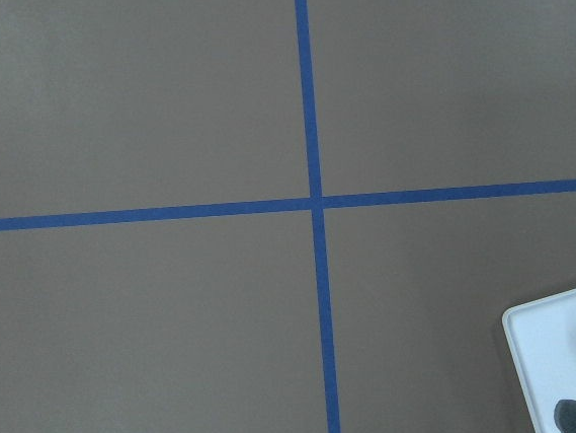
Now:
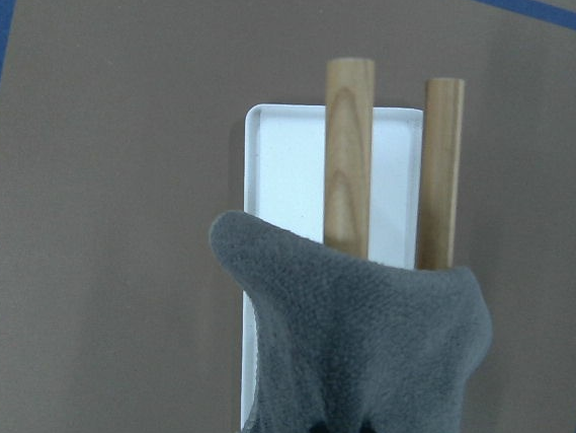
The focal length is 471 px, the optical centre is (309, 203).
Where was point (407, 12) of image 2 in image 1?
out of view
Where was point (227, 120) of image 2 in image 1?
[486, 326]
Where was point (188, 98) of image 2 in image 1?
[456, 320]
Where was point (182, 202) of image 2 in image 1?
[473, 393]
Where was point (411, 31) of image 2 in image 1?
out of view
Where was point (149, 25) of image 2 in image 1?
[416, 280]
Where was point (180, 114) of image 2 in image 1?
[454, 332]
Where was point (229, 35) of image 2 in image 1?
[469, 269]
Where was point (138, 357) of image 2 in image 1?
out of view
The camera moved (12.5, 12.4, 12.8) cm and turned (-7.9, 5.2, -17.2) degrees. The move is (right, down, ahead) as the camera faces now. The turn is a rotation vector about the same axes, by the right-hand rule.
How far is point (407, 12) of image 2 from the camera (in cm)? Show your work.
Same point in image 1: out of view, so can't triangulate
Depth by eye ≈ 27.2 cm
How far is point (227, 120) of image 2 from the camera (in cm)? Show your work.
Same point in image 1: (486, 326)
Lens distortion: small
With the camera's turn undone = (486, 326) rotated by (7.9, -5.2, 17.2) degrees = (403, 295)
Parallax in x = 403 - 227 = 176 px
Pixels from centre = 403 - 309 = 94 px
Depth = (focal length · move right - pixels from centre · move ahead) / parallax = (471 · 12.5 - 94 · 12.8) / 176 = (5887.5 - 1203.2) / 176 = 4684.3 / 176 = 26.6 cm
